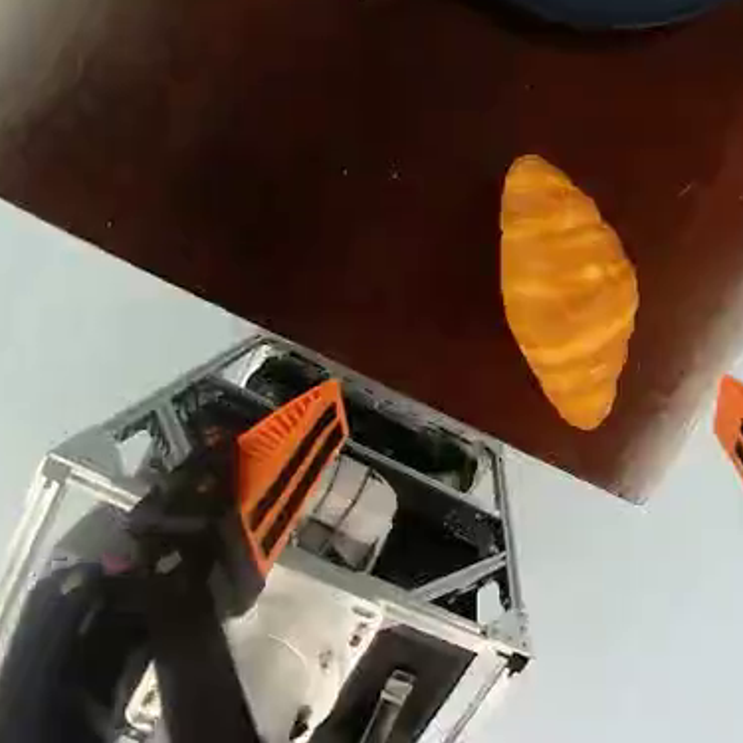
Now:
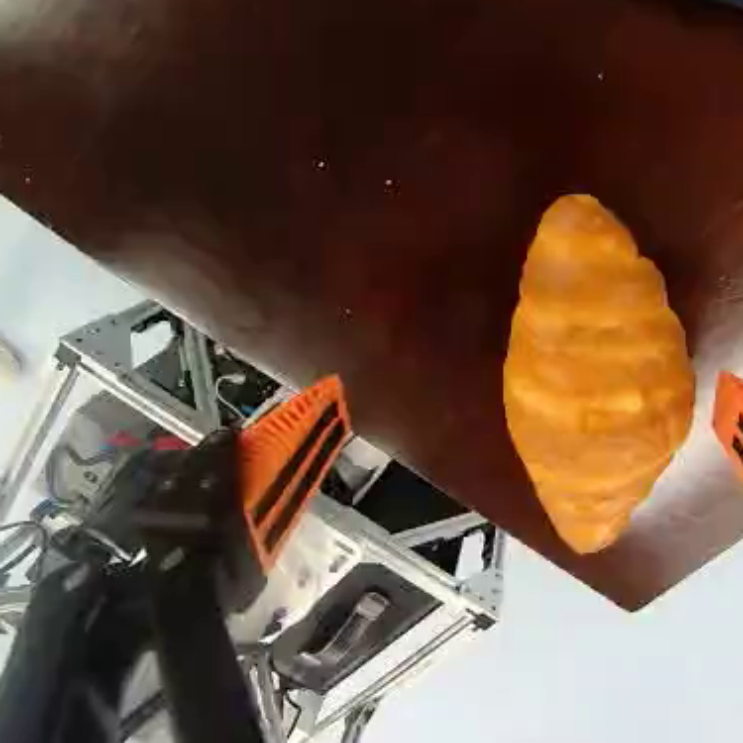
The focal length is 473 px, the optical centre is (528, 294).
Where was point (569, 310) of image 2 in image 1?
[537, 222]
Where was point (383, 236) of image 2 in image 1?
[395, 217]
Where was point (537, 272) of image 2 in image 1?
[511, 204]
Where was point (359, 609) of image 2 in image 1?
[385, 695]
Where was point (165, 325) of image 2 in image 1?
[144, 434]
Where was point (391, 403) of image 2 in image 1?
[416, 352]
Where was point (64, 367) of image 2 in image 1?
[52, 484]
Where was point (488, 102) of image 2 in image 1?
[455, 111]
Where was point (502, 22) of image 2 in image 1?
[456, 61]
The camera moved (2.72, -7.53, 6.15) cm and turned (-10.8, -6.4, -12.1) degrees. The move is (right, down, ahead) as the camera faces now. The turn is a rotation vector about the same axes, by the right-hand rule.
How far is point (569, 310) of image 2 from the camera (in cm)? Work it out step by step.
Match in image 1: (537, 222)
Lens distortion: small
Corrected for the turn = (537, 222) rotated by (10.8, 6.4, 12.1) degrees = (617, 136)
Parallax in y = 136 − 310 = -174 px
Pixels from centre = 136 − 294 = -158 px
Depth = (focal length × move down − pixels from centre × move ahead) / parallax = (473 × (-7.53) − (-158) × 6.15) / (-174) = (-3561.69 − (-971.7)) / (-174) = -2589.99 / (-174) = 14.9 cm
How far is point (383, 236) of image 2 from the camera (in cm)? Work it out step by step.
Match in image 1: (395, 217)
Lens distortion: small
Corrected for the turn = (395, 217) rotated by (10.8, 6.4, 12.1) degrees = (474, 103)
Parallax in y = 103 − 236 = -133 px
Pixels from centre = 103 − 294 = -191 px
Depth = (focal length × move down − pixels from centre × move ahead) / parallax = (473 × (-7.53) − (-191) × 6.15) / (-133) = (-3561.69 − (-1174.65)) / (-133) = -2387.04 / (-133) = 17.9 cm
